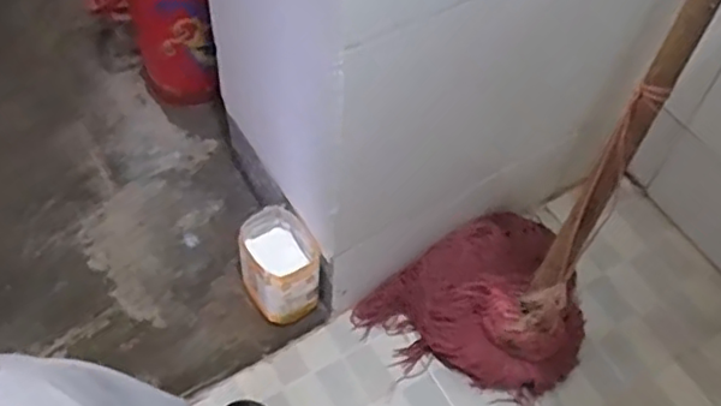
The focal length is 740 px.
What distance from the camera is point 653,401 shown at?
3.057ft

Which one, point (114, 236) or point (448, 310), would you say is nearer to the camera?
point (448, 310)

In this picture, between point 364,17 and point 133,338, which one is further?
point 133,338

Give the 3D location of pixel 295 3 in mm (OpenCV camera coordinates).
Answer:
(-61, -185, 684)

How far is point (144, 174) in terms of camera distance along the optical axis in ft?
3.625

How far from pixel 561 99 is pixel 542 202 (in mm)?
250

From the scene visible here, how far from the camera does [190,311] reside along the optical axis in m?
0.976

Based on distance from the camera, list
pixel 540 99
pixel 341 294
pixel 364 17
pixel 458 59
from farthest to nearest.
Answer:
pixel 341 294, pixel 540 99, pixel 458 59, pixel 364 17

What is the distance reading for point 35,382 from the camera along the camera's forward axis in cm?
39.6

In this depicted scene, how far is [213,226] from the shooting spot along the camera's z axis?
107.0 centimetres

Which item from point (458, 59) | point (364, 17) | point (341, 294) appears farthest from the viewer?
point (341, 294)

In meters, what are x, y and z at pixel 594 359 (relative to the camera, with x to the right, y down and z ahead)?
(0.303, 0.203, 0.956)

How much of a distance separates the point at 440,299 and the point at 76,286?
0.479 m

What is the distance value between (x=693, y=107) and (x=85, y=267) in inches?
32.30

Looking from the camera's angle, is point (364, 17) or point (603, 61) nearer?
point (364, 17)

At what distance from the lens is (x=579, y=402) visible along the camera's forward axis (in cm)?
93.5

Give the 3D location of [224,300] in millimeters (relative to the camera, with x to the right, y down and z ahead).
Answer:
(-182, 130, 984)

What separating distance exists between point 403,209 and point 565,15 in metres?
0.275

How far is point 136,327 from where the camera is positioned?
3.144 feet

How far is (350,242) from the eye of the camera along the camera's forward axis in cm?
84.7

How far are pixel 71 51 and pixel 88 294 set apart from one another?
45.1 cm

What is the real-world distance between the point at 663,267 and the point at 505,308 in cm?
27.3

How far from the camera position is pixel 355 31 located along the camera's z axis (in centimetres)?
57.7
